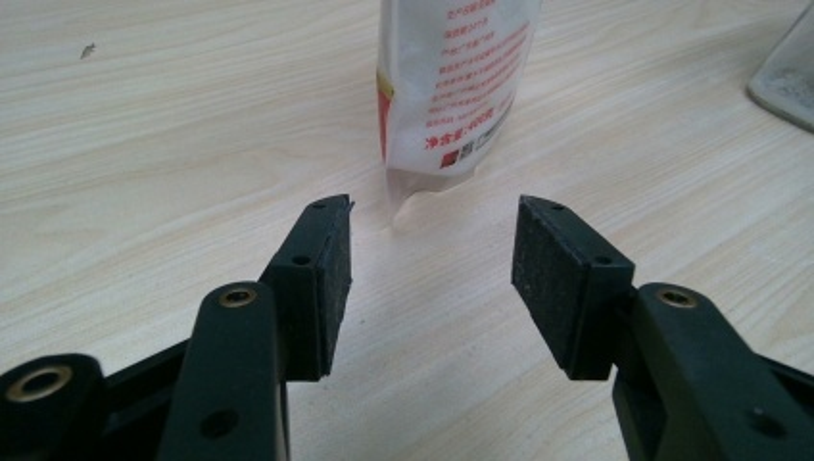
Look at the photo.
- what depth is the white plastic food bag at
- around 5.3 inches
